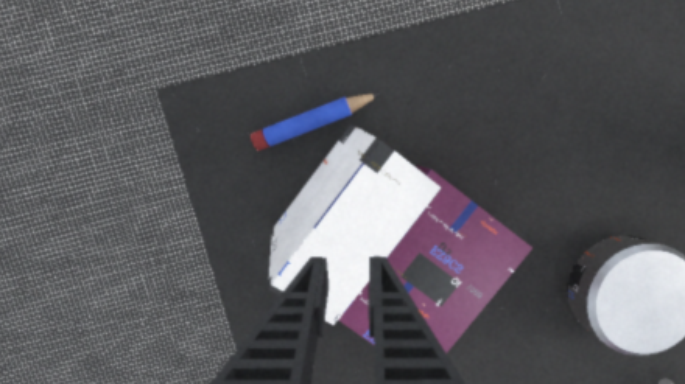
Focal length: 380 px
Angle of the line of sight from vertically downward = 7 degrees
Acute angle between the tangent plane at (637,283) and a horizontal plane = 0 degrees
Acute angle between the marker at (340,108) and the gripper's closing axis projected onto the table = 21 degrees
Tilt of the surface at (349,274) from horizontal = 14 degrees
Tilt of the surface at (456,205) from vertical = 90 degrees
